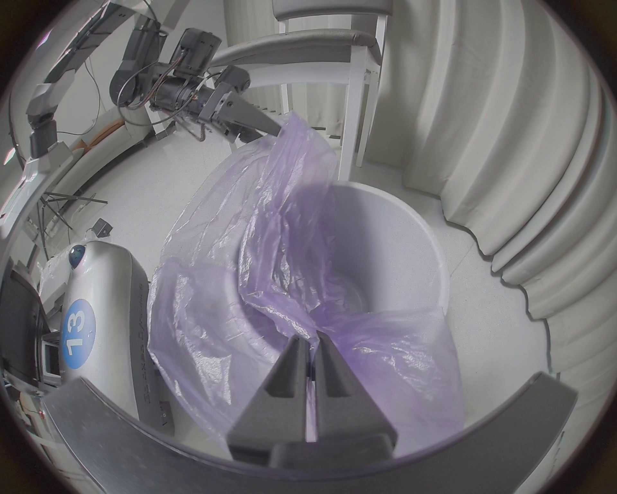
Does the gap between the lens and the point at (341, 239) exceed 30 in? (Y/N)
N
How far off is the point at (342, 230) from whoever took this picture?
0.278 m
